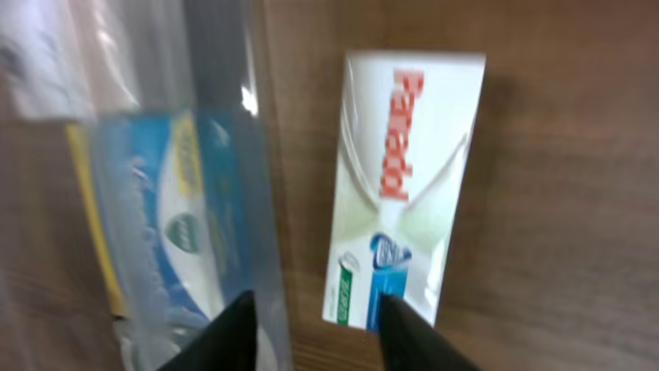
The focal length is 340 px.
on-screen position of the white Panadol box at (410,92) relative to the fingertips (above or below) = above
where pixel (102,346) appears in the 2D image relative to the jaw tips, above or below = below
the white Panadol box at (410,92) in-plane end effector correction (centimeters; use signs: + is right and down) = (+3.0, -5.1)
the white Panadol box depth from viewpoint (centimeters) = 12.2
